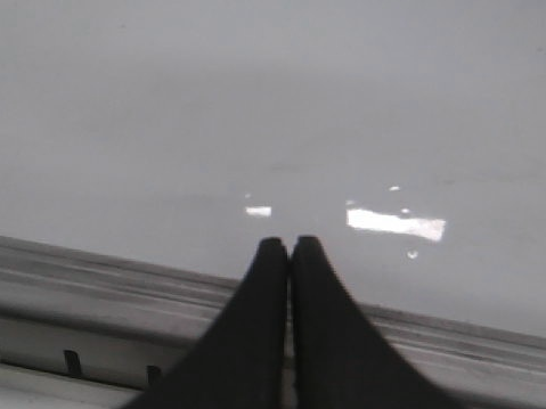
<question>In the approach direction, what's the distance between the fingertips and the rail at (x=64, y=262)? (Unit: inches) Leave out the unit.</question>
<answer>1.7</answer>
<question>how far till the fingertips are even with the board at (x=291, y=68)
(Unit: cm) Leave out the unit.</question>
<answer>6.4</answer>
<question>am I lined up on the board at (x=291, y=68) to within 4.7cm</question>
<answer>yes</answer>
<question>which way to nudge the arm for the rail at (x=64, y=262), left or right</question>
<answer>left</answer>
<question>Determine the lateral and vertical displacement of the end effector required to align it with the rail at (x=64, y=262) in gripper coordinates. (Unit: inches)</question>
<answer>2.7 left and 1.0 down</answer>
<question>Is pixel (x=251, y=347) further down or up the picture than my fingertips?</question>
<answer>down</answer>
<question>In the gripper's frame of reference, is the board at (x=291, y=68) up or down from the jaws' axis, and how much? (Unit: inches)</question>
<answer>1.1 up</answer>
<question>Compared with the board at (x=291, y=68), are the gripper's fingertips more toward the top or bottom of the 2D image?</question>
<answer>bottom</answer>
